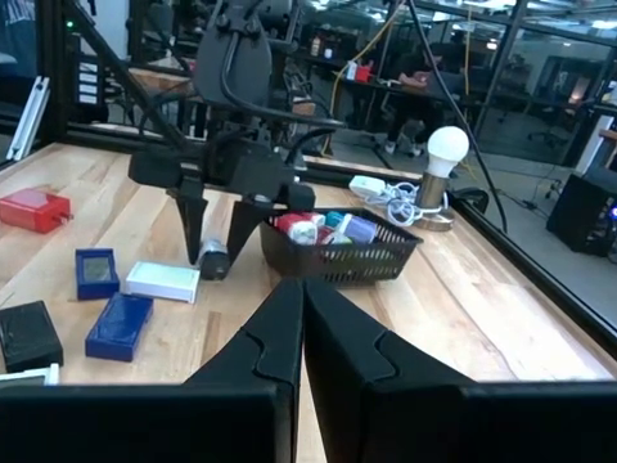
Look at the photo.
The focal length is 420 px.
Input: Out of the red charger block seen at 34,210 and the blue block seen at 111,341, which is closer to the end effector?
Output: The closer one is the blue block.
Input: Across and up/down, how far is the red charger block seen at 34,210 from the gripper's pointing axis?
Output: It's 26.1 cm to the left and 7.6 cm down.
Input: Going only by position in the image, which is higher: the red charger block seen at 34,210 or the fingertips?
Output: In the image, the red charger block seen at 34,210 appears higher than the fingertips.
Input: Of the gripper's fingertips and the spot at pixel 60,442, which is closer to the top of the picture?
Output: The gripper's fingertips are nearer the top of the picture than the spot at pixel 60,442.
